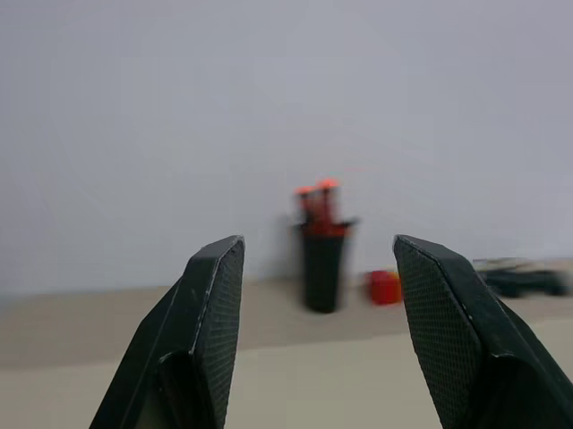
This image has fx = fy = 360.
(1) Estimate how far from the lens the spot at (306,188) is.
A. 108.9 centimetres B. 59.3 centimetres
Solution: B
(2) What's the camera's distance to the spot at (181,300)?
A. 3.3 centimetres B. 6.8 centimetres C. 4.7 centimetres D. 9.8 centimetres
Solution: B
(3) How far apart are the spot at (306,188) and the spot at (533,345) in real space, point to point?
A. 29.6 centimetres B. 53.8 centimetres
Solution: B
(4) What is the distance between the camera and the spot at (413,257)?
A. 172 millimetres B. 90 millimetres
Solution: B
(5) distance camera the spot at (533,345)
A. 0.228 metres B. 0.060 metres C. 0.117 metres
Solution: B
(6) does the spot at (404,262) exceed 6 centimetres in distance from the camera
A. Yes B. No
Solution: A
